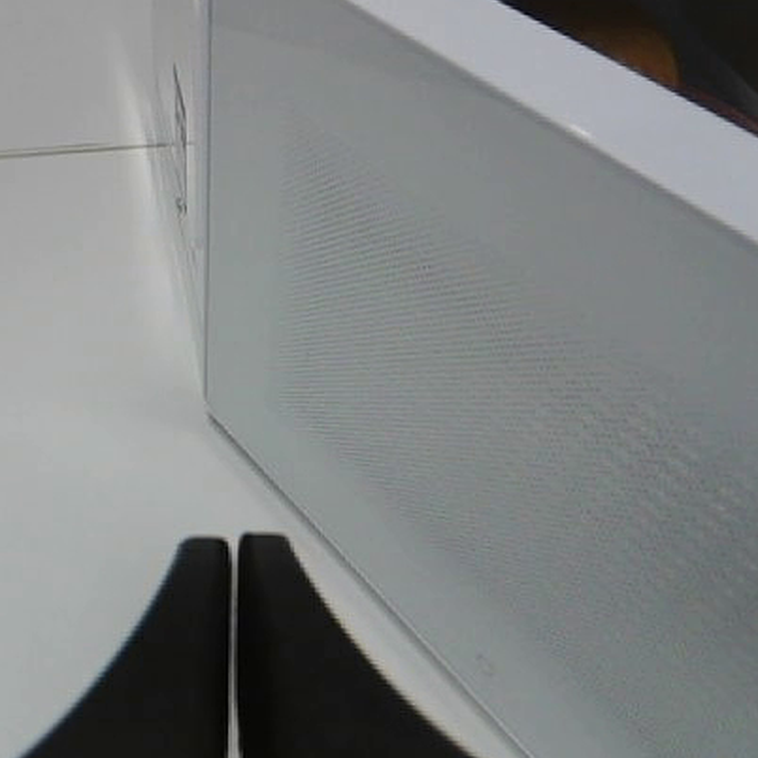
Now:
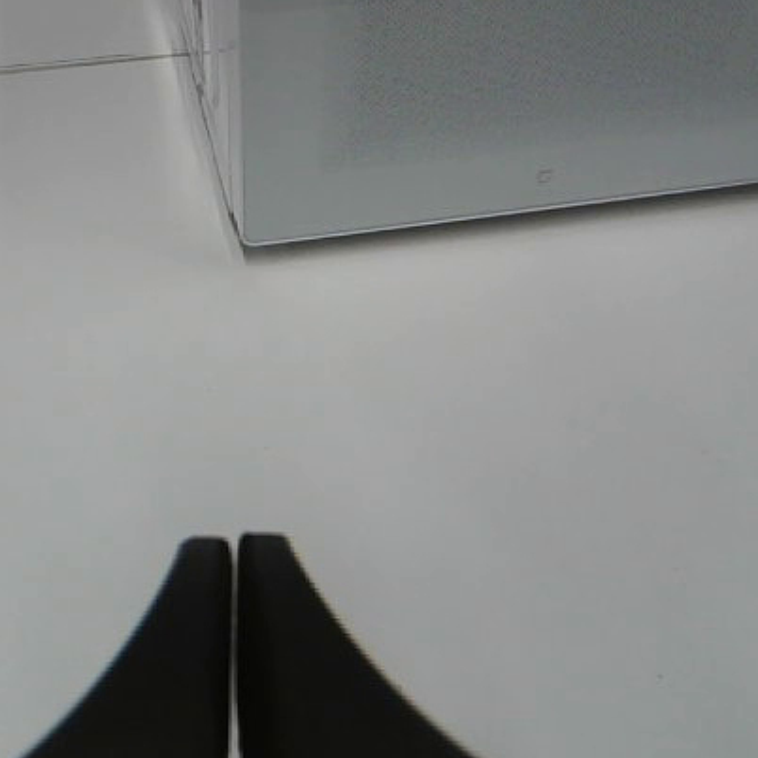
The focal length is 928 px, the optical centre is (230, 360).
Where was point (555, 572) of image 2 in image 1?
out of view
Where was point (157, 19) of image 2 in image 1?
[131, 98]
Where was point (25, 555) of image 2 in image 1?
out of view
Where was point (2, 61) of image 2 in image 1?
out of view
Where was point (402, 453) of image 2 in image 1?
hidden
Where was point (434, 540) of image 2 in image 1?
out of view
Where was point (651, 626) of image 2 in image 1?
out of view
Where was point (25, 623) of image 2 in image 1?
out of view
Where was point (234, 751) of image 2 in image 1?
on the gripper
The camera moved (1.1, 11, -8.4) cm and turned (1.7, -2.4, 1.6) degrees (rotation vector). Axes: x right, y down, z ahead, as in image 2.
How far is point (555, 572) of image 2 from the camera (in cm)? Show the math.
In image 1: out of view, so can't triangulate
Depth by eye ≈ 40.2 cm
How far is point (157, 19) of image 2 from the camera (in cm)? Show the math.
In image 1: (131, 98)
Lens distortion: small
With the camera's turn undone = (131, 98) rotated by (-1.7, 2.4, -1.6) degrees = (164, 131)
Shift in y = 131 - 19 = 112 px
Pixels from centre = 131 - 360 = -229 px
Depth = (focal length × move down - pixels from centre × move ahead) / shift = (928 × 11 - (-229) × (-8.4)) / 112 = (10208 - 1923.6) / 112 = 8284.4 / 112 = 74.0 cm
